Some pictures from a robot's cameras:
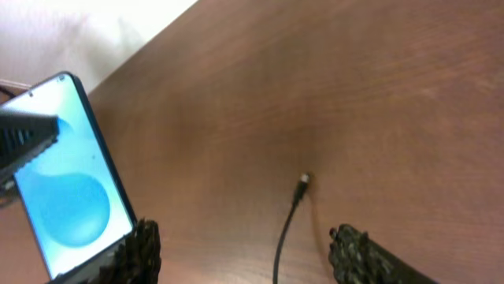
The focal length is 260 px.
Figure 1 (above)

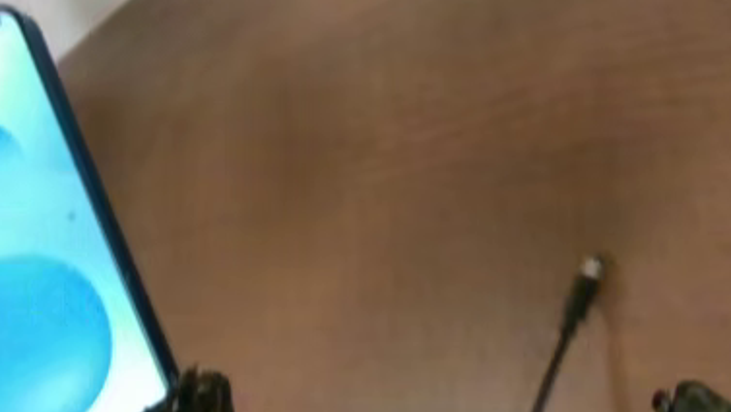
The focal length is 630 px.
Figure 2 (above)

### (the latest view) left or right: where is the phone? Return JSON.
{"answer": "left"}

